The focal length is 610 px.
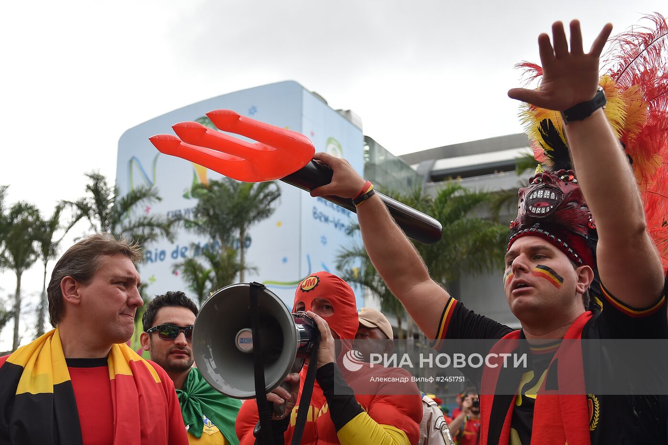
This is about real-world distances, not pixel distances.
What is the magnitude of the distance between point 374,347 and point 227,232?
16452 mm

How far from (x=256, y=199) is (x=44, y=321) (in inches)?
279

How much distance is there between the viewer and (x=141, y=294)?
2212cm

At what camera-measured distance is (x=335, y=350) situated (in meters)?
2.39

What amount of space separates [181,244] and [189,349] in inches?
980

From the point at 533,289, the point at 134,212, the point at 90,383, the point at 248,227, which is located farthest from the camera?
the point at 134,212

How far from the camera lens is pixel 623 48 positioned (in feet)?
7.97

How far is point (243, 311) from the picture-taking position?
204 centimetres

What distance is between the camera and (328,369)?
2.06 metres

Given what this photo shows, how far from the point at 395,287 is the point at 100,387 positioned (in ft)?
4.08

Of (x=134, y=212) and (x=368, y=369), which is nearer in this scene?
(x=368, y=369)

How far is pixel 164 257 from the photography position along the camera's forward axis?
2803 centimetres

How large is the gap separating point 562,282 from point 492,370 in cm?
40

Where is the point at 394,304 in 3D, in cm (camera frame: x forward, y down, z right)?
(1686, 227, 168)

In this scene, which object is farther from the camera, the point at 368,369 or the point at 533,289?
the point at 368,369

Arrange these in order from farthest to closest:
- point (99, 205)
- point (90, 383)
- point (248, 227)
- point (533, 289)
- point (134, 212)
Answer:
point (134, 212) > point (248, 227) > point (99, 205) > point (90, 383) > point (533, 289)

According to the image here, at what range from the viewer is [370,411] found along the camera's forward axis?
97.4 inches

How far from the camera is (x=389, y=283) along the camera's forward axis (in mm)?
2389

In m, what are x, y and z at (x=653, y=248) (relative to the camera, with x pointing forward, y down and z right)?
(1.60, 0.07, 0.84)

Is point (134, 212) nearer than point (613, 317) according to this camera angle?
No

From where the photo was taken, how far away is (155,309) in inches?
144

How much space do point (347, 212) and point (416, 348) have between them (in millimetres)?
23886

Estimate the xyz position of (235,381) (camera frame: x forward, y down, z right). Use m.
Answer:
(1.89, 0.49, -0.30)
